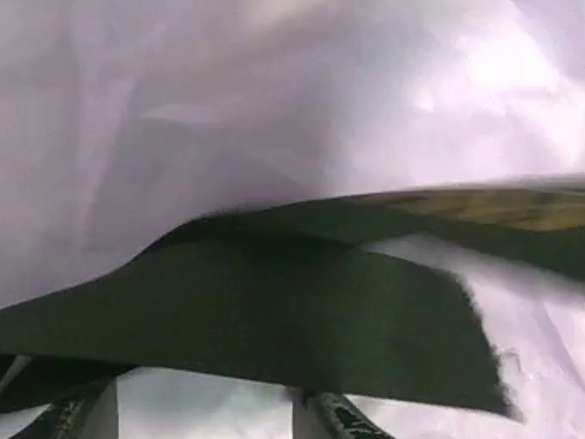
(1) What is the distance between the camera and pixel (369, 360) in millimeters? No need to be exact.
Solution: 167
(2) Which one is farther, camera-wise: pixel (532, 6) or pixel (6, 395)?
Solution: pixel (532, 6)
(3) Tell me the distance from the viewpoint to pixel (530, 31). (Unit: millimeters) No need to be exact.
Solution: 200
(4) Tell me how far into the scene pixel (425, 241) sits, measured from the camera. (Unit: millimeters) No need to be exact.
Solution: 194
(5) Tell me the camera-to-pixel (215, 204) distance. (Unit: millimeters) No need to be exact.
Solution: 183
